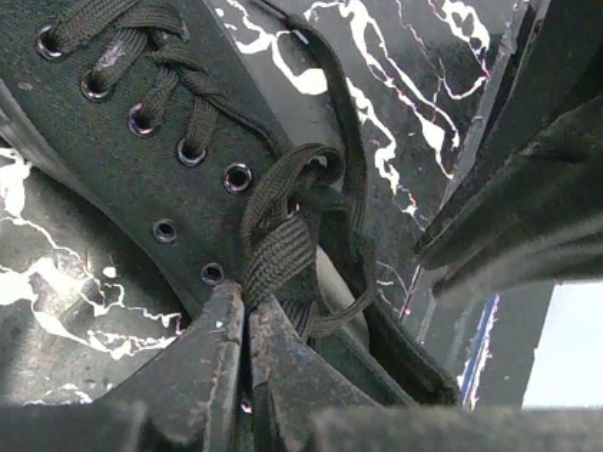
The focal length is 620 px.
1. For my depth test, please say which of the point at x=202, y=412 and the point at x=27, y=135 is the farther object.
the point at x=27, y=135
2. Which sits further from the lens, the point at x=178, y=208 or the point at x=439, y=9?
the point at x=439, y=9
3. How much extra depth does the point at x=280, y=116 have over the point at x=212, y=87?
8.6cm
4. distance from camera to the point at x=208, y=408?
7.5cm
